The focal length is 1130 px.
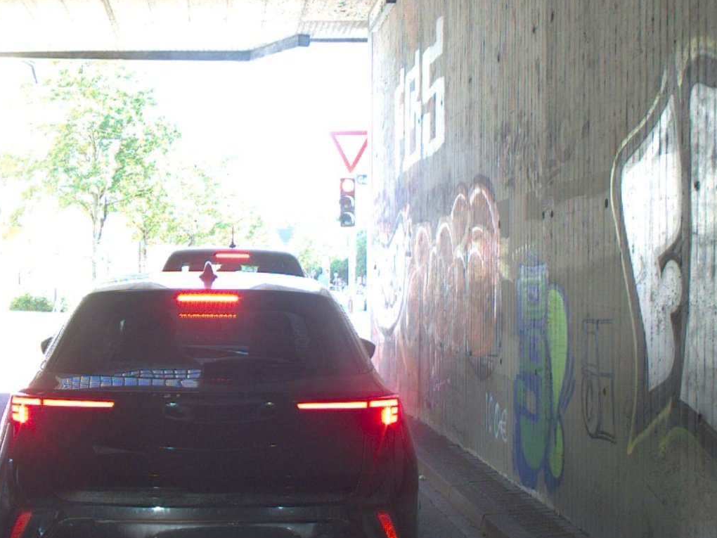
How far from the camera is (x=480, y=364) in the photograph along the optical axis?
9624 mm

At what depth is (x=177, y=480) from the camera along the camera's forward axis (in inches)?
167

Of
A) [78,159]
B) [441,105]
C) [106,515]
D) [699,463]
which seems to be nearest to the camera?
[106,515]

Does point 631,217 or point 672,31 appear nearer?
point 672,31

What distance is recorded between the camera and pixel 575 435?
716cm

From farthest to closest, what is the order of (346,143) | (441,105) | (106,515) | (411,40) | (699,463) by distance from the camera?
(346,143) > (411,40) > (441,105) > (699,463) > (106,515)

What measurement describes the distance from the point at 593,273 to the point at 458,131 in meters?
3.86

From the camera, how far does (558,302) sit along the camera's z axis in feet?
24.4

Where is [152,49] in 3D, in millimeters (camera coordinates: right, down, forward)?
(-3113, -3174, 17030)

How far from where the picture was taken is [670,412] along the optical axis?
5.67 m

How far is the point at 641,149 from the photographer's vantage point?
612 cm

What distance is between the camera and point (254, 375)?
4379 millimetres

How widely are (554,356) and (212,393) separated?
3.72 meters

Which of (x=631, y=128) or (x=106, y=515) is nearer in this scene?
(x=106, y=515)

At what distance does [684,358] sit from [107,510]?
2873mm

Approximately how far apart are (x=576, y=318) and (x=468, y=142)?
325 centimetres

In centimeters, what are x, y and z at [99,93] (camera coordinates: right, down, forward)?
(-1230, -794, 5327)

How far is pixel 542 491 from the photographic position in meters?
7.78

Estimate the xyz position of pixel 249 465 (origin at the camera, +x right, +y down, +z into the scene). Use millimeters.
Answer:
(-406, 700, 4217)

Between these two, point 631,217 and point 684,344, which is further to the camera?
point 631,217

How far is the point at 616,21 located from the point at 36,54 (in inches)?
495

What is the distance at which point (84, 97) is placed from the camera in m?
53.9

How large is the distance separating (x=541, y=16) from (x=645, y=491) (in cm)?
326
